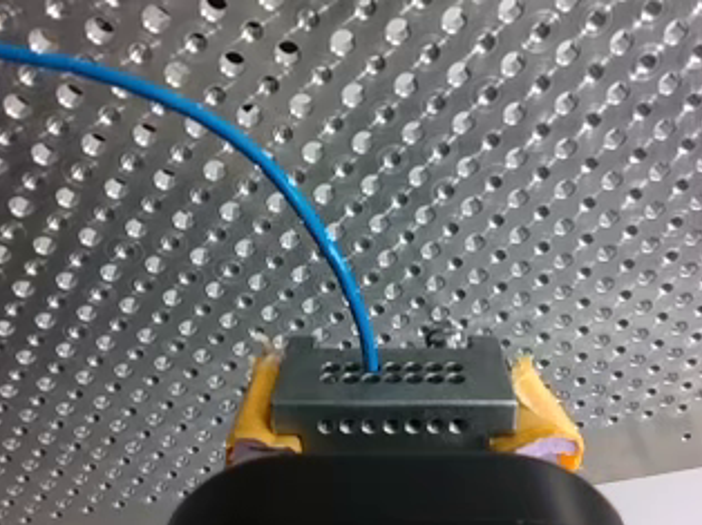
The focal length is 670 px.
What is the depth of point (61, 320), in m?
0.313
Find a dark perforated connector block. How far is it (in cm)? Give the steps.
Pixel: (434, 405)
Edge pixels: (273, 395), (513, 395)
Span in pixels = 513 − 273 = 240 px
Actual span ≈ 4.0 cm
Depth = focal length × actual span ÷ span in pixels = 670 × 4.0 ÷ 240 = 11.2 cm
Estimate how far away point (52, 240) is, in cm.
28.5
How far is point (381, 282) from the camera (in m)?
0.315
